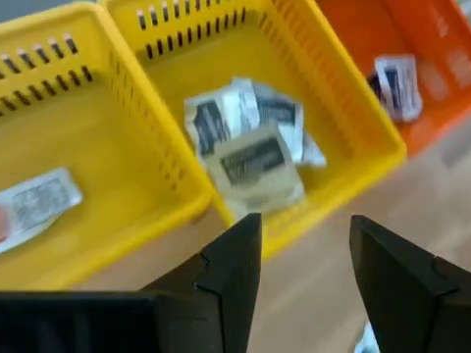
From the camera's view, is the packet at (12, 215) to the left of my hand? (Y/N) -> Y
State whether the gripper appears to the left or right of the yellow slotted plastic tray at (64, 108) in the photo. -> right
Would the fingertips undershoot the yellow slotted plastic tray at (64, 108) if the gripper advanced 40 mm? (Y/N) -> Y
